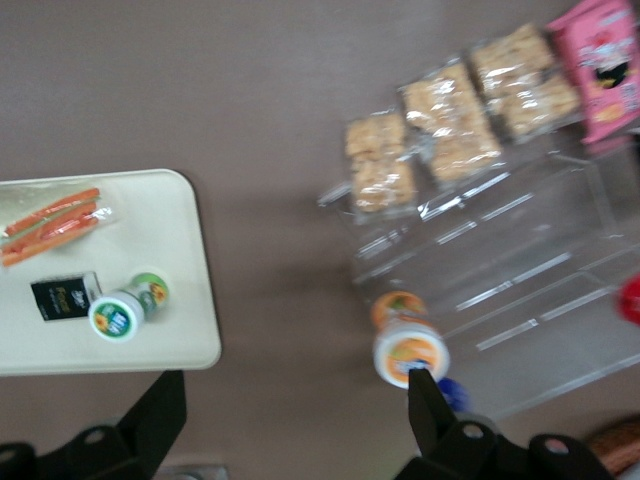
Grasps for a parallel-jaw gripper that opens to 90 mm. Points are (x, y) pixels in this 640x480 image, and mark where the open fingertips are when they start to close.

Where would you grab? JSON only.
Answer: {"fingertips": [[104, 283], [150, 331]]}

